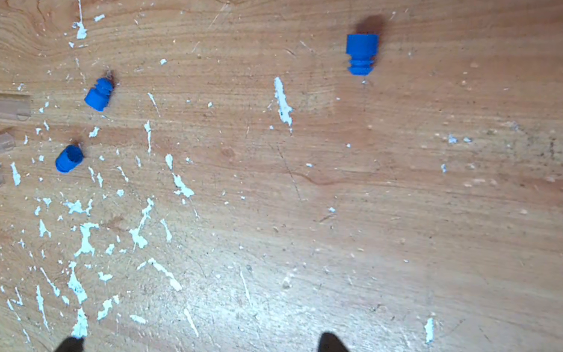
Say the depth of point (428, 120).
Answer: roughly 232 millimetres
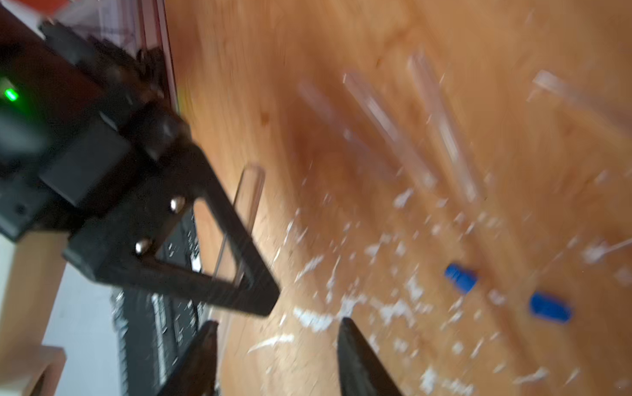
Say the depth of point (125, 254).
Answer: roughly 111 millimetres
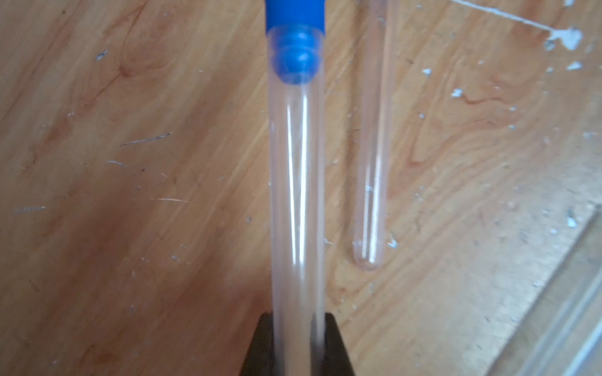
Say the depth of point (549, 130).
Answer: roughly 121 millimetres
